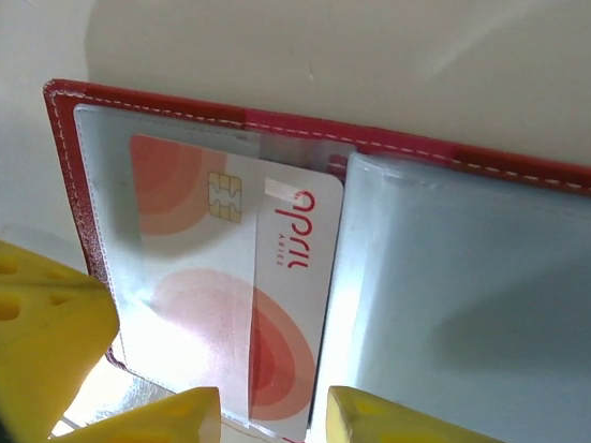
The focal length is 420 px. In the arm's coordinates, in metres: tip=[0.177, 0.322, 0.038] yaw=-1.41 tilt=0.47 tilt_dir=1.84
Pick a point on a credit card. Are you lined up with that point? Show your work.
Credit card: at (238, 290)
Where the gripper would land: (308, 353)
Gap right in the image: about -0.020 m
Gap up in the image: about 0.013 m
Image right, in the arm's axes = (cos(yaw), sin(yaw)) = (cos(-1.41), sin(-1.41)) = (0.160, -0.987)
Image up, in the arm's axes = (-sin(yaw), cos(yaw)) = (0.987, 0.160)
Move = gap right * image right + gap up * image up = -0.020 * (0.160, -0.987) + 0.013 * (0.987, 0.160) = (0.010, 0.022) m
Target = tip + move = (0.177, 0.322) + (0.010, 0.022) = (0.187, 0.344) m
Length of the move = sqrt(0.010^2 + 0.022^2) = 0.024 m
Lined up (within 0.02 m)? 0.024 >= 0.02, so no
